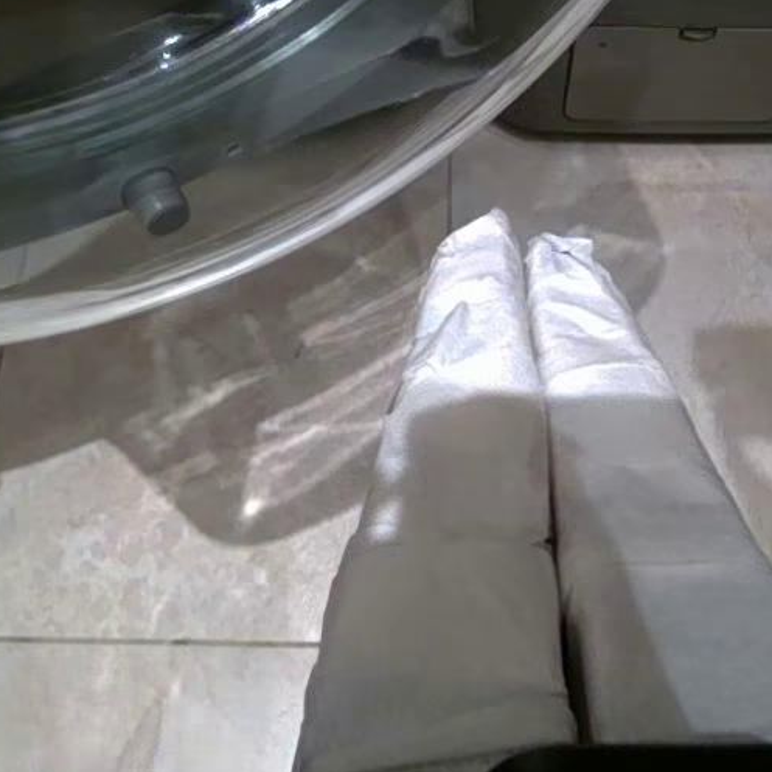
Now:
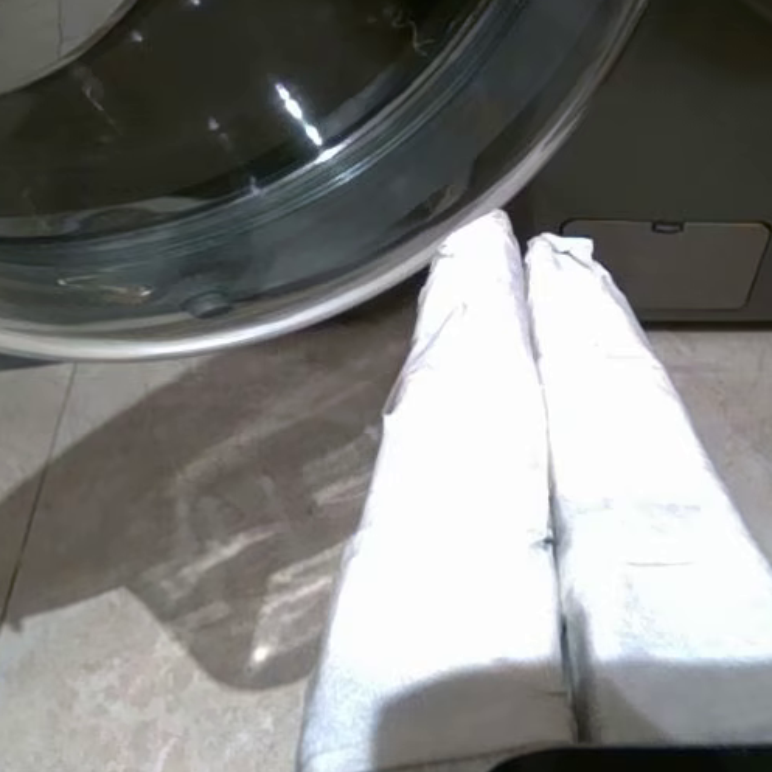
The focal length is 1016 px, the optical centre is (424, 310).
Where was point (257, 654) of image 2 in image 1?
[247, 508]
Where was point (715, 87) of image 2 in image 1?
out of view
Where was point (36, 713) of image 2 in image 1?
[22, 572]
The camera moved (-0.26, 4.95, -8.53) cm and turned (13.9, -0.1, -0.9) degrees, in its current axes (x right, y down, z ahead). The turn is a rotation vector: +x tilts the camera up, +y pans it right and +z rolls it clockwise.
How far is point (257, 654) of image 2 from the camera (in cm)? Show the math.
In image 1: (247, 508)
Lens distortion: small
With the camera's turn undone = (247, 508) rotated by (-13.9, 0.1, 0.9) degrees = (229, 779)
Shift in y = 779 - 654 = 125 px
Pixels from centre = 779 - 310 = 469 px
Depth = (focal length * move down - pixels from centre * move ahead) / shift = (1016 * 4.95 - 469 * (-8.53)) / 125 = (5029.2 - (-4000.57)) / 125 = 9029.77 / 125 = 72.2 cm
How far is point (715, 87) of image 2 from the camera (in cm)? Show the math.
In image 1: out of view, so can't triangulate
Estimated depth: about 67.1 cm
